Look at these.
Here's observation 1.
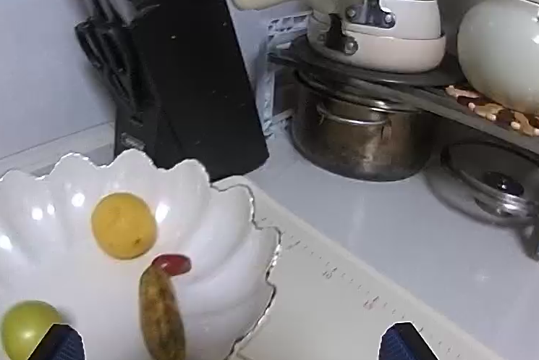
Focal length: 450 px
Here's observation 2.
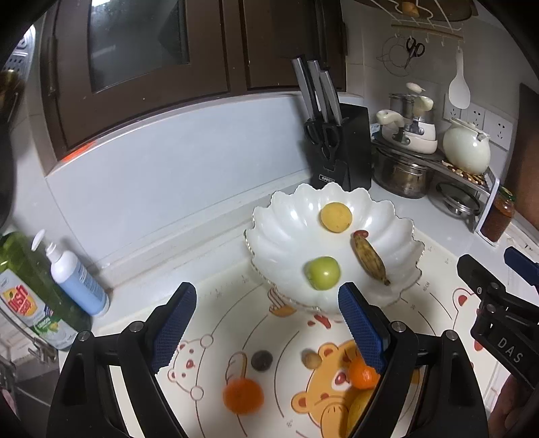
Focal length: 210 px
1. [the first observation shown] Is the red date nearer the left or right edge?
left
